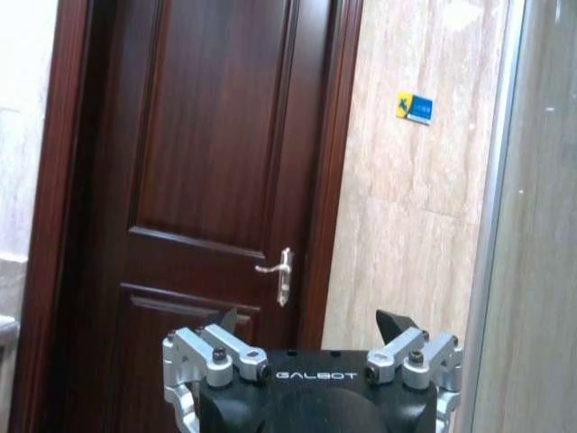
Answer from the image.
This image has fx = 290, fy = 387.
[request] At what distance from the camera does the surface at (277, 45) appear? I need it in centimeters. Round it. Format: JSON
[reply] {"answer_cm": 97}
[request] At what distance from the camera does the surface at (475, 338) appear? I need it in centimeters. Round it. Format: JSON
[reply] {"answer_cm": 94}
[request] At what distance from the camera does the surface at (138, 261) appear? I need it in centimeters. Round it. Format: JSON
[reply] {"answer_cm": 91}
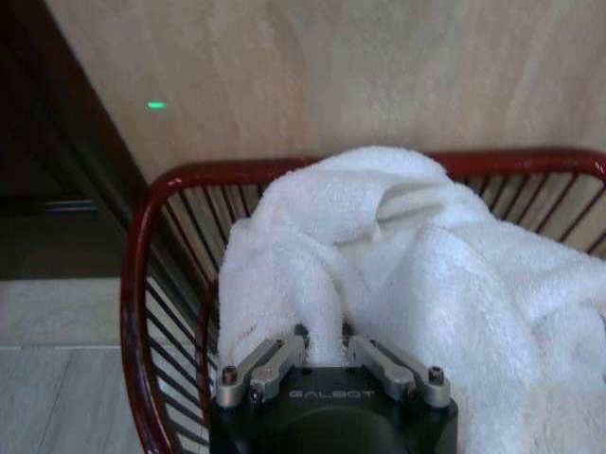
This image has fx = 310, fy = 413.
[request] At what distance from the camera does the surface at (570, 227) appear? I need it in centimeters. Round it. Format: JSON
[reply] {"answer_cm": 32}
[request] At what distance from the camera does the surface at (381, 372) appear? I need it in centimeters. Round it. Format: JSON
[reply] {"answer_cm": 14}
[request] At what distance from the camera does the surface at (213, 174) appear? I need it in centimeters. Round it. Format: JSON
[reply] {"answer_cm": 27}
